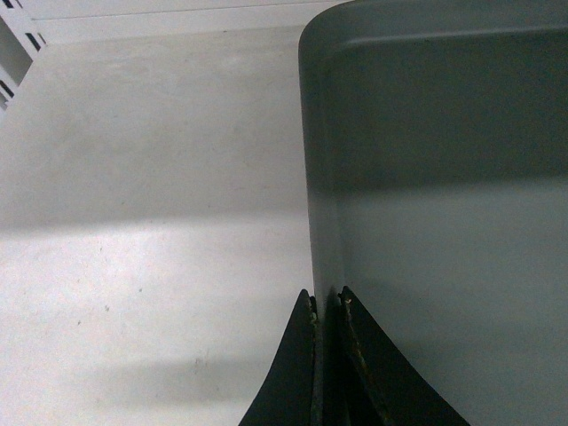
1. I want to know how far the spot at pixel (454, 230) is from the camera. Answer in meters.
0.117m
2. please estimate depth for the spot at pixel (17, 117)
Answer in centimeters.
30.8cm
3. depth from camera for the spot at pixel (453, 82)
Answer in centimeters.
15.7cm
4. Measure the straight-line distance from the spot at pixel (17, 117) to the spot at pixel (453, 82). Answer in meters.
0.342m
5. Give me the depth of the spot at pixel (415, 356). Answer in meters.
0.099m
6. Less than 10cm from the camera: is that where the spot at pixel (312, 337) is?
yes
